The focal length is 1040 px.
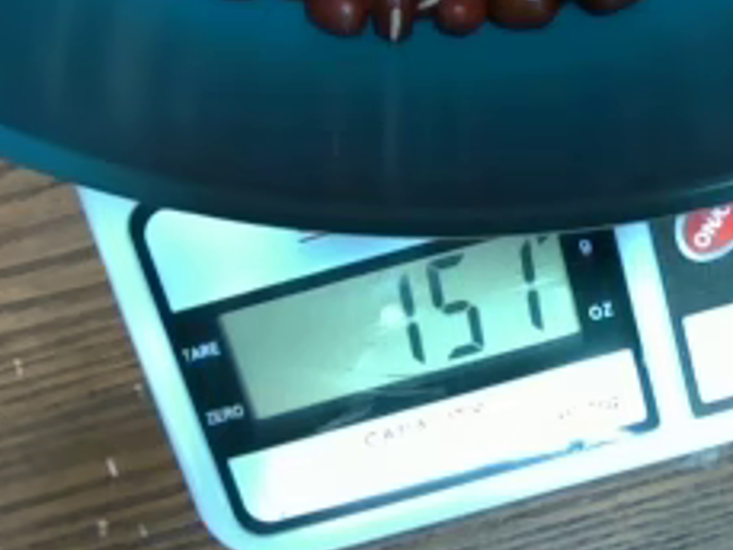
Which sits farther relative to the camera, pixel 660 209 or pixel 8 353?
pixel 8 353

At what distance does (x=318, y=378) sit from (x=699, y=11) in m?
0.080

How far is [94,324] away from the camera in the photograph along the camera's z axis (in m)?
0.182

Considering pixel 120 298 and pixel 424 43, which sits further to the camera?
pixel 120 298

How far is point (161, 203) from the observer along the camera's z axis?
2.93 inches

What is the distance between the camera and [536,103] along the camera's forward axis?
0.347 feet

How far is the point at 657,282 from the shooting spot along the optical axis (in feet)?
0.511

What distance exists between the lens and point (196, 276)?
0.159 metres

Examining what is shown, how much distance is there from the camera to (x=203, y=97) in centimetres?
9.7

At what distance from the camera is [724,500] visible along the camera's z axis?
17.6 cm

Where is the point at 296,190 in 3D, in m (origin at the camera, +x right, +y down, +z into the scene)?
(-0.005, -0.006, 0.076)

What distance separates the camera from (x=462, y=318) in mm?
159

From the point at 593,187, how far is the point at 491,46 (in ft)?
0.166

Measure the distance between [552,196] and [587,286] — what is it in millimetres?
85

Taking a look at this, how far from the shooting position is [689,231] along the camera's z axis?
15.3cm

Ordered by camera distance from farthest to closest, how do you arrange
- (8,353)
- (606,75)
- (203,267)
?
(8,353) > (203,267) > (606,75)

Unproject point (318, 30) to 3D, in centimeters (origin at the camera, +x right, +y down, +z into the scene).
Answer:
(-0.5, -2.9, 12.4)

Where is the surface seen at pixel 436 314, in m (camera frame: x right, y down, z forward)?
(0.011, 0.006, 0.159)

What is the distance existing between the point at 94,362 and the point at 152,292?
2.9 centimetres

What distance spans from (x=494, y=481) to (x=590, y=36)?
0.249 feet

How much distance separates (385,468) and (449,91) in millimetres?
73

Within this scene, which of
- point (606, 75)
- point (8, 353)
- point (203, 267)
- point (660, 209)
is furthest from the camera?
point (8, 353)
